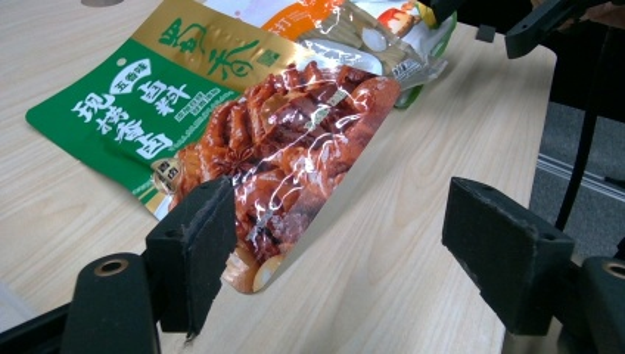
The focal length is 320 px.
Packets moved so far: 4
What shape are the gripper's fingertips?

Blocky, roughly rectangular.

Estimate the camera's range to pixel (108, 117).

About 239 millimeters.

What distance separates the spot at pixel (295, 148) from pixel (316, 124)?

About 21 millimeters.

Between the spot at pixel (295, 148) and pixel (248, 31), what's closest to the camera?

The spot at pixel (295, 148).

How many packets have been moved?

4 packets

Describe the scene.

A robot gripper with black fingers is over a light wood-look table. In front of it lies a shiny green and gold food packet with Chinese writing and a picture of reddish-brown cooked food. Another packet with orange, white and green on it lies behind, and a dark grey floor shows at the right.

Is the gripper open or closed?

It's open.

